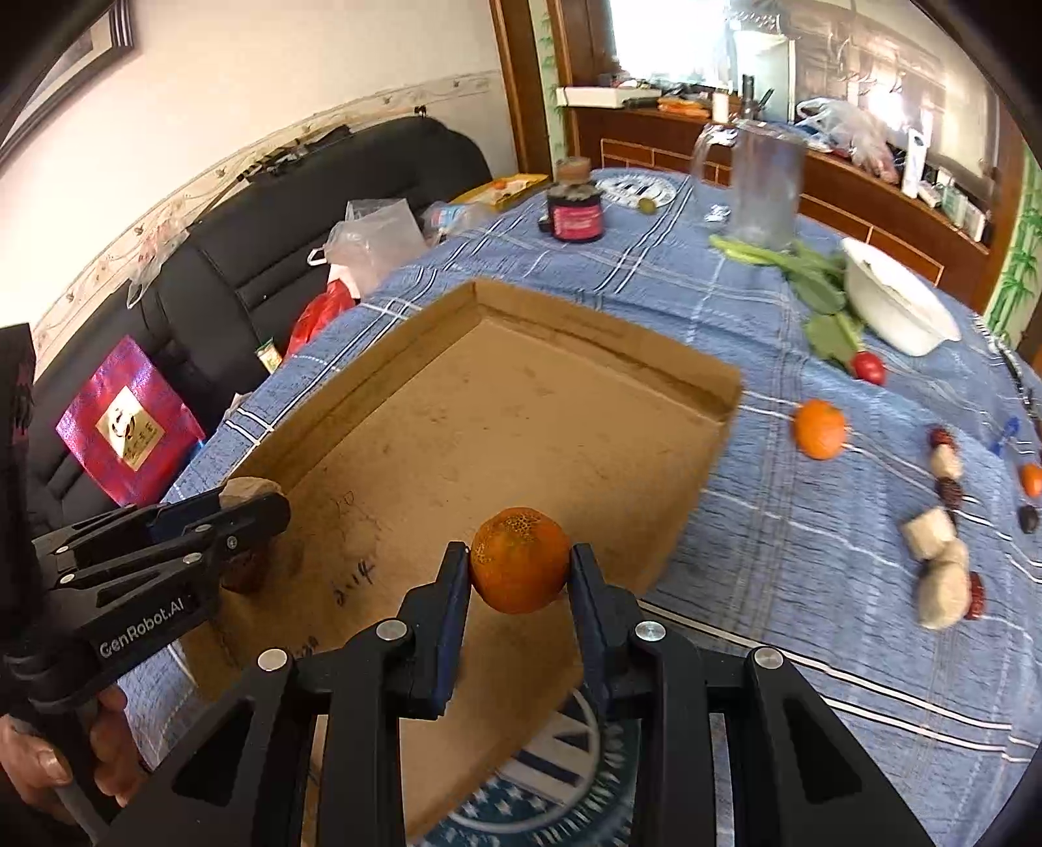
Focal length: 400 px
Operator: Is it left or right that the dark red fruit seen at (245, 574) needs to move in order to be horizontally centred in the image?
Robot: right
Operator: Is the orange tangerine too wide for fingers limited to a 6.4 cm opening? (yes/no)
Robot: no
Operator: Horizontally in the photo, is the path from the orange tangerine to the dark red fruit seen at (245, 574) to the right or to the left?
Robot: left
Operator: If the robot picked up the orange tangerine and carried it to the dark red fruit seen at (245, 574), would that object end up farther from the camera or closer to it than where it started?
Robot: farther
